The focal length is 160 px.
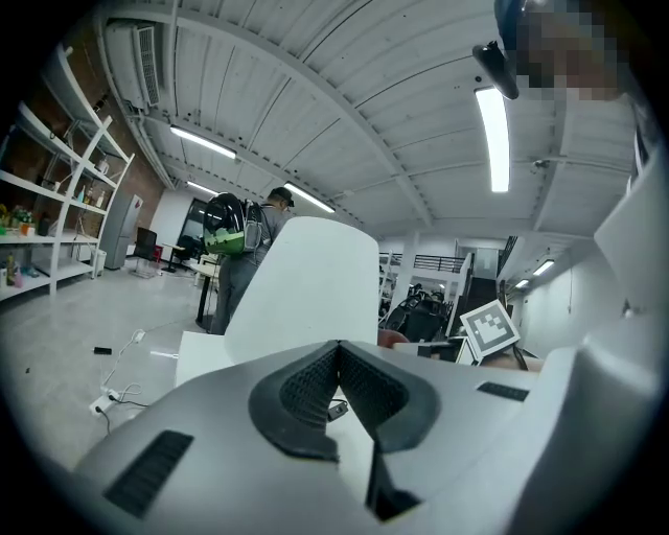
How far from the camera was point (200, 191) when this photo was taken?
3.837 meters

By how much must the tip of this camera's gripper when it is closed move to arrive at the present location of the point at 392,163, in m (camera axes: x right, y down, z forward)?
(0.760, -1.415, 1.725)

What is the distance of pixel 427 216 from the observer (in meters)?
2.770

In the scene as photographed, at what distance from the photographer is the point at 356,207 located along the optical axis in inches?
143.79

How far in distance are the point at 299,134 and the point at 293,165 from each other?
0.815 m

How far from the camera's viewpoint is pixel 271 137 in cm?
199.5

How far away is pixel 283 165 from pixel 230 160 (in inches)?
52.39

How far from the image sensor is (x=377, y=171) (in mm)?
2282

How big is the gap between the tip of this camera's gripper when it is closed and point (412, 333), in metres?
2.147

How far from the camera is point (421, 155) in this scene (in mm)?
1667

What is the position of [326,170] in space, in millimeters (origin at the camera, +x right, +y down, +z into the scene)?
(-158, -1703, 2604)

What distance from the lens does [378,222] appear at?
4026mm

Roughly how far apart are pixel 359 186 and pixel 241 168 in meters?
2.677

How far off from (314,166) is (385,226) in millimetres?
2279

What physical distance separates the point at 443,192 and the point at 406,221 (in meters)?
1.311

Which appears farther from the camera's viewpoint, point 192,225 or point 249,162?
point 192,225

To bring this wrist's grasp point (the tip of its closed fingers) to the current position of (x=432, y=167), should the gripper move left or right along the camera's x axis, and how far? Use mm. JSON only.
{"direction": "right", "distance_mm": 1316}

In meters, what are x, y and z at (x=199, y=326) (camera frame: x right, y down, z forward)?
(-1.953, 0.895, 1.749)

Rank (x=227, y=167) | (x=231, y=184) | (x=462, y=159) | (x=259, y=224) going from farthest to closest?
(x=231, y=184) → (x=227, y=167) → (x=462, y=159) → (x=259, y=224)

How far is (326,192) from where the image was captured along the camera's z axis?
3.342m

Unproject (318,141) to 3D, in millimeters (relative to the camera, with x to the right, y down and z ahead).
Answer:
(-251, -1807, 1955)

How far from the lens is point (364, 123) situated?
1.423m

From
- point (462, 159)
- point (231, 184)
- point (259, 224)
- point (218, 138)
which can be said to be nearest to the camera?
point (259, 224)

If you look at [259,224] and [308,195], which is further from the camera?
[308,195]

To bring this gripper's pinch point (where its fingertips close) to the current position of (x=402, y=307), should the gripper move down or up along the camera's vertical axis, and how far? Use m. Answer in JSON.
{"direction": "down", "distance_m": 0.587}

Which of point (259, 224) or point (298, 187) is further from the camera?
point (298, 187)

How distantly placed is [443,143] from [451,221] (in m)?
1.816
